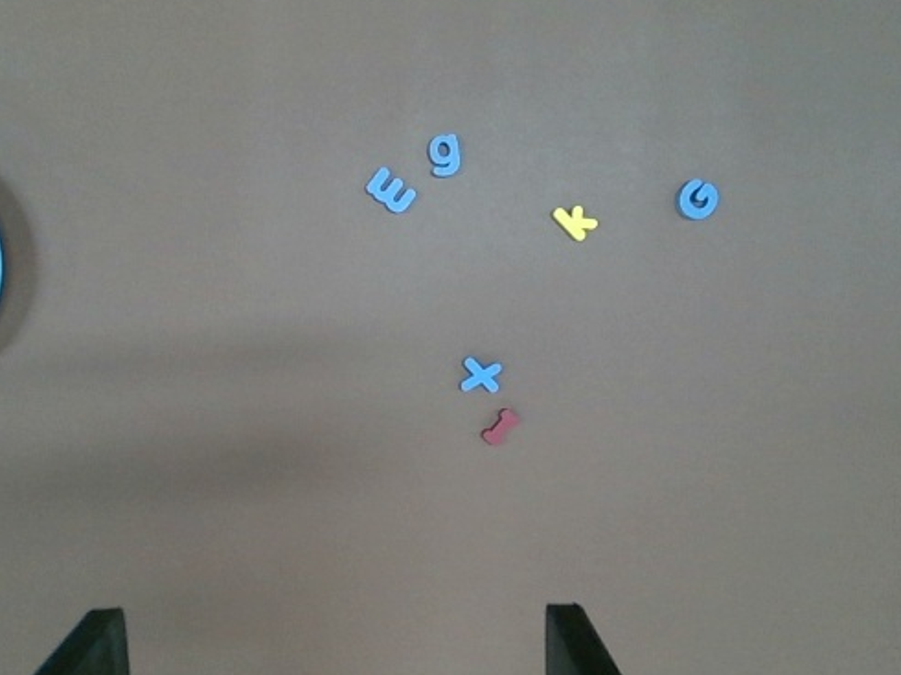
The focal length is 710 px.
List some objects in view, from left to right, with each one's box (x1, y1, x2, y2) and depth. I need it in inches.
1. blue letter: [366, 166, 417, 213], 22.9 in
2. blue letter: [428, 134, 462, 178], 22.7 in
3. blue letter: [677, 178, 719, 221], 23.0 in

